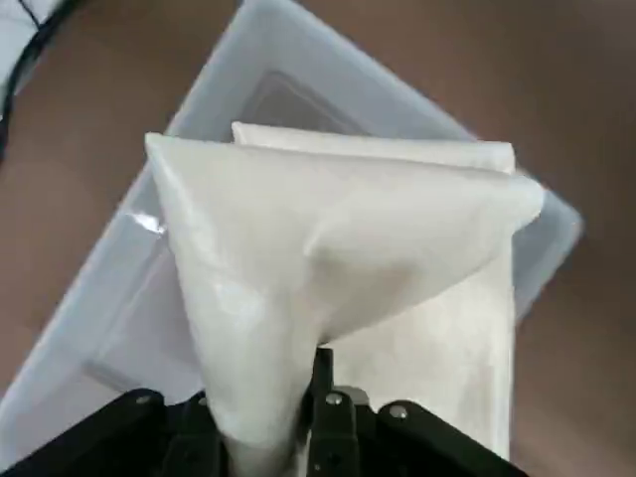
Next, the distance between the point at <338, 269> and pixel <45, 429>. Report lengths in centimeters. 25.2
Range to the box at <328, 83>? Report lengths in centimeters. 28.2
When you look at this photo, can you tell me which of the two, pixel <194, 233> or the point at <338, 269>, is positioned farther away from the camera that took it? point at <338, 269>
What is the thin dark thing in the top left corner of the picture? A black cable or cord
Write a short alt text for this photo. A black gripper holds a folded cream-colored cloth above a translucent plastic container on a brown surface.
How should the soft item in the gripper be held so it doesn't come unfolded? Pinch all its layers together gently
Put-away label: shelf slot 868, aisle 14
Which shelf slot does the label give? Slot 868
